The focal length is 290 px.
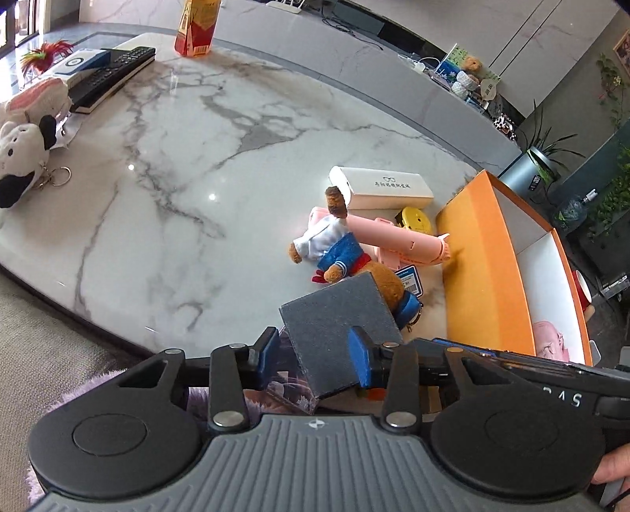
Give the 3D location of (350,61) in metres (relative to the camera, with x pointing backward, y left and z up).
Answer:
(-1.381, -0.198, 1.137)

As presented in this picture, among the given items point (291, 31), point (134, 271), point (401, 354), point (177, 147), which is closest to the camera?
point (401, 354)

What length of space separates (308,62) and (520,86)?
1430 millimetres

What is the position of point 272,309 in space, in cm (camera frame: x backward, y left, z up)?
(-25.8, 3.8, -4.2)

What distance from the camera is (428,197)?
400 millimetres

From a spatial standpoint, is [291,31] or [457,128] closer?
[291,31]

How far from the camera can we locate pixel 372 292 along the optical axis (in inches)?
8.05

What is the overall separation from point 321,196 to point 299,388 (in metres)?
0.229

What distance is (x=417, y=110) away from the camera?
154.9 cm

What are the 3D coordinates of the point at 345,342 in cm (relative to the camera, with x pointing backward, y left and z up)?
(-19.4, -2.0, -5.4)

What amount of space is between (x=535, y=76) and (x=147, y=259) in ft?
7.484

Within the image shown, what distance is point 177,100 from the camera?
34.9cm

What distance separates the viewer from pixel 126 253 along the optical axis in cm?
22.6

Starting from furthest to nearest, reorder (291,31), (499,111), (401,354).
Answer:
1. (499,111)
2. (291,31)
3. (401,354)

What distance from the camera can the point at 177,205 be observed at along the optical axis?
0.888 feet

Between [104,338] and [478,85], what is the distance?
204.9 cm

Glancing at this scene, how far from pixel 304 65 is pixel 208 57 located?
1.258 meters

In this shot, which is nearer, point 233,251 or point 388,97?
point 233,251

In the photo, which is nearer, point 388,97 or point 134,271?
point 134,271

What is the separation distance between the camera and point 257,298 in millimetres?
258

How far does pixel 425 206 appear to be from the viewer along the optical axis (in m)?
0.421

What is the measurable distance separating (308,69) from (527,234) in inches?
60.84

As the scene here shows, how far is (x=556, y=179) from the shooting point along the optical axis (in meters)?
1.826
